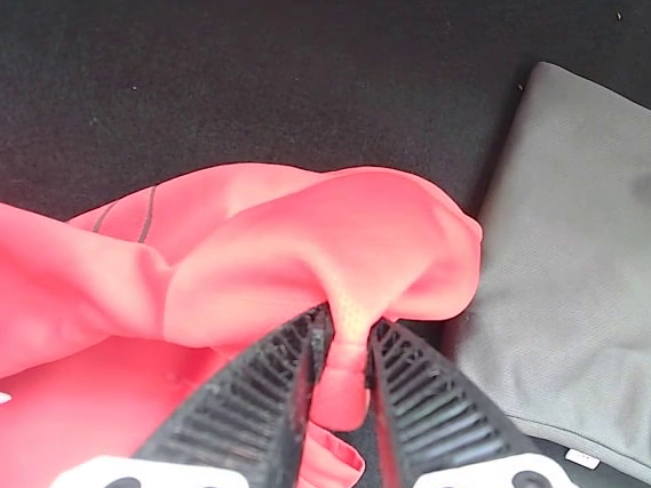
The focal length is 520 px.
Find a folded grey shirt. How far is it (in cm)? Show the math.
Pixel: (606, 268)
Edge pixels: (592, 84), (592, 455)
Span in pixels = 455 - 84 = 371 px
Actual span ≈ 16.3 cm
Depth = focal length * actual span / span in pixels = 520 * 16.3 / 371 = 22.8 cm
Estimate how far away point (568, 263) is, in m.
0.220
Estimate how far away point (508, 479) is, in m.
0.077
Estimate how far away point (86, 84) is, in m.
0.226
